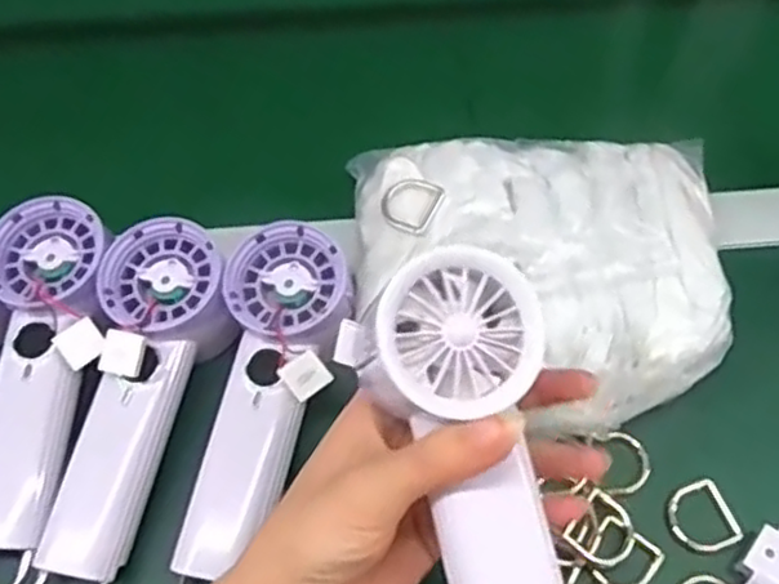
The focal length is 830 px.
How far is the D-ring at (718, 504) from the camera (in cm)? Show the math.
Edge pixels: (680, 487), (719, 552)
Real size ≈ 3.8 cm
Size in the image = √((719 − 680)² + (552 − 487)²) = 76 px
Distance from the camera = focal length × real size / size in the image = 830 × 3.8 / 76 = 41.5 cm
